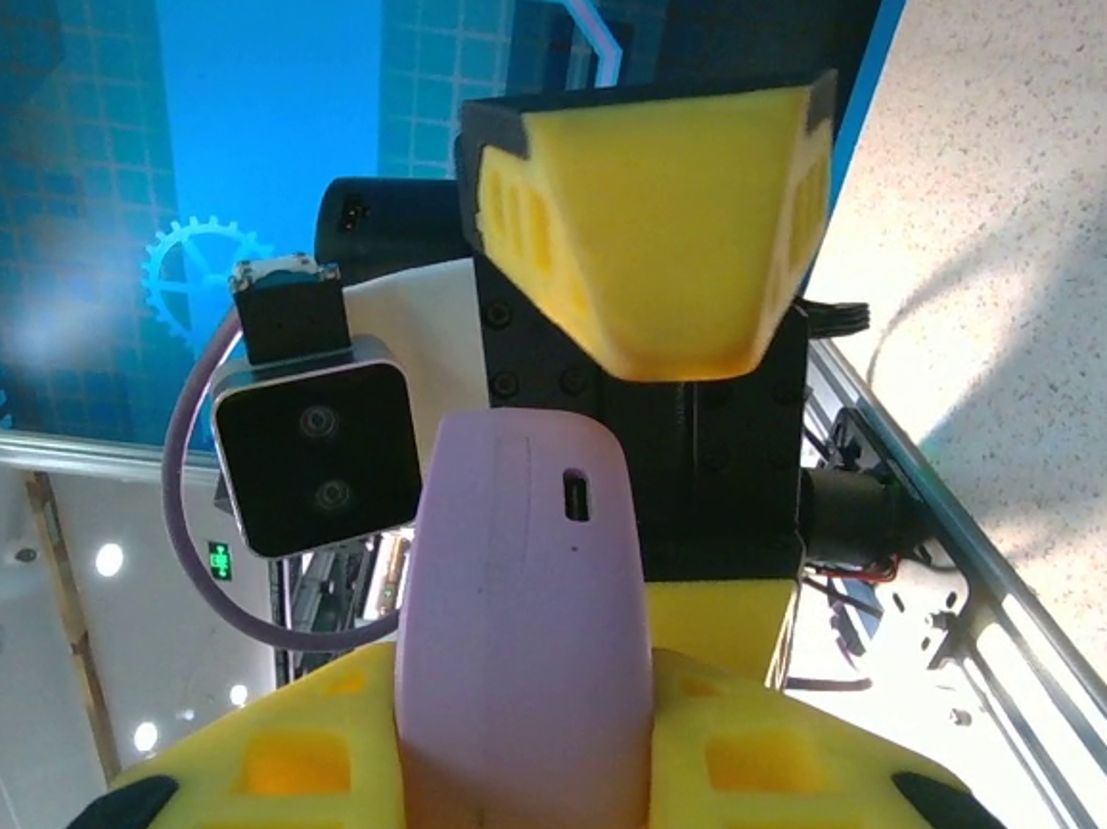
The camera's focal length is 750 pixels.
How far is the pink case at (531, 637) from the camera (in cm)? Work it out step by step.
Real size ≈ 2.5 cm
Edges: (399, 637), (648, 637)
Size in pixels = 648 − 399 = 249 px
Distance = focal length × real size ÷ size in pixels = 750 × 2.5 ÷ 249 = 7.5 cm
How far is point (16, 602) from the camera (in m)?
3.049
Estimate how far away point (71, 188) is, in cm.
70.9
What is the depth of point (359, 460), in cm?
16.4
